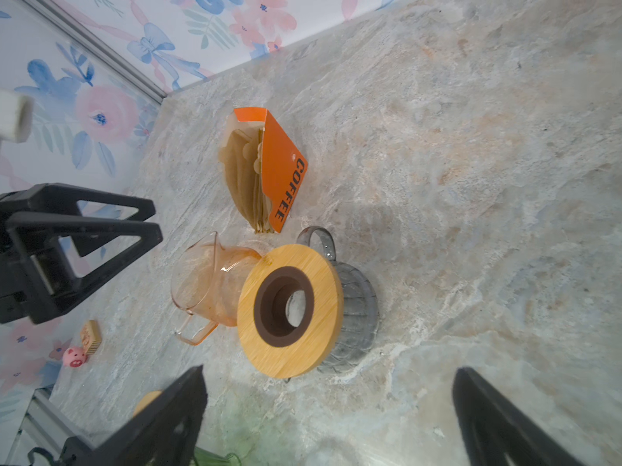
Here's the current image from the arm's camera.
Lateral offset, tool tip to the orange box at 284,166? Use mm. -> left by 57
Forward distance along the tool axis, fingertips to the orange box at 284,166? Use mm. Number only. -> 285
